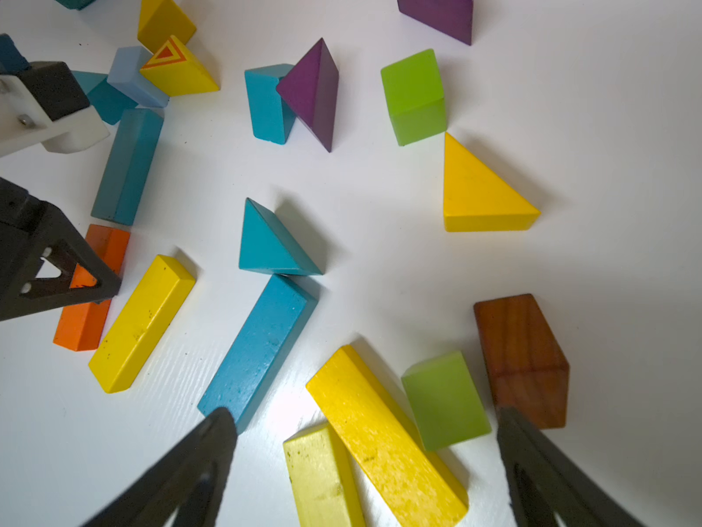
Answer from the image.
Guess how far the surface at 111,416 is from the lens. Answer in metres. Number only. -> 0.215
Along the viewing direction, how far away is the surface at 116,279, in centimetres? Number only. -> 23.0
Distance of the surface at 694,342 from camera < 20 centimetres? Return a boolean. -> true
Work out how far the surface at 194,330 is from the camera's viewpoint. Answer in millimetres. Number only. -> 207
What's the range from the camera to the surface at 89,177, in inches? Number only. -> 10.5
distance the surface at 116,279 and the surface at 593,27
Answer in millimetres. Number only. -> 349
